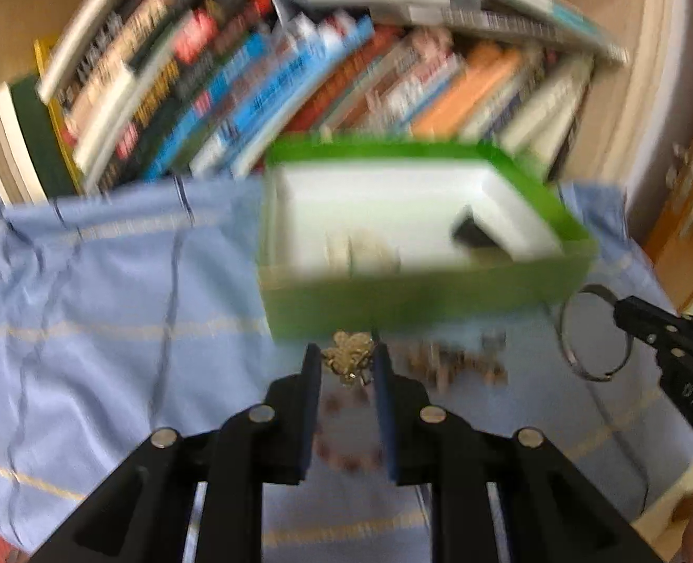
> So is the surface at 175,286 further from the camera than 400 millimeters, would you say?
no
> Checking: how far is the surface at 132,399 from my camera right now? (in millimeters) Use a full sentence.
From the viewpoint of this photo, the surface at 132,399 is 181 millimeters away.
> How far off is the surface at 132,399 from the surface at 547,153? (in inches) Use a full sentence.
A straight line from the surface at 547,153 to the surface at 132,399 would be 21.5 inches long.
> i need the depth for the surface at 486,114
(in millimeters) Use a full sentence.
The z-distance from the camera to the surface at 486,114 is 333 millimeters.
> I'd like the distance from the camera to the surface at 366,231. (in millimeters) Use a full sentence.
Measured from the camera, the surface at 366,231 is 324 millimeters away.
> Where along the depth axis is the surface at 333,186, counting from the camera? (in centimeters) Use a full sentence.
The estimated depth of the surface at 333,186 from the camera is 35.6 centimeters.
